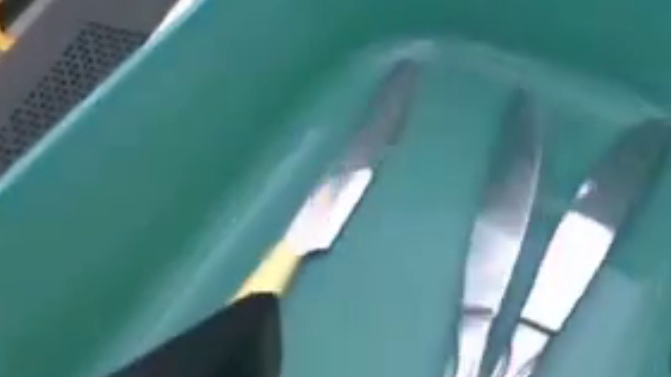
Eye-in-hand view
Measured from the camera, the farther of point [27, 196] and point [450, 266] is point [450, 266].
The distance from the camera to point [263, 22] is 263 mm.
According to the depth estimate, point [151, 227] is 249 mm from the camera.
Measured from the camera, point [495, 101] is 302 mm away.
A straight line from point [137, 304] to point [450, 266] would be 100 mm long.
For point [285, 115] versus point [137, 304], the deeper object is point [285, 115].
